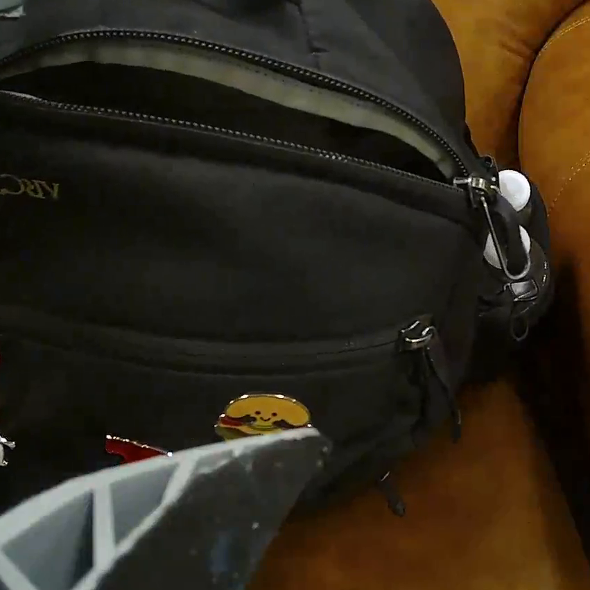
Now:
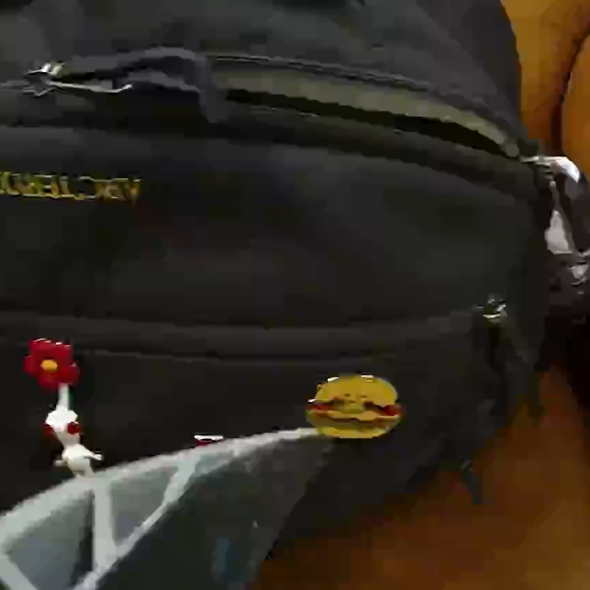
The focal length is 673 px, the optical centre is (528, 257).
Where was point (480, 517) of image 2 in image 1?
[425, 527]
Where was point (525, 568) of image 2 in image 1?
[469, 579]
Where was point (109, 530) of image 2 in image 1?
on the gripper
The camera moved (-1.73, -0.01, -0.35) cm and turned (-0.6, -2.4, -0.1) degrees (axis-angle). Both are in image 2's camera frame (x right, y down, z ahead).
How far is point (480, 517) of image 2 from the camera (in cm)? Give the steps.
Same point in image 1: (425, 527)
Lens distortion: too large to triangulate
Depth ≈ 43.8 cm
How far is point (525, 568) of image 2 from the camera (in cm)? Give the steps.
Same point in image 1: (469, 579)
Lens distortion: too large to triangulate
Depth ≈ 41.1 cm
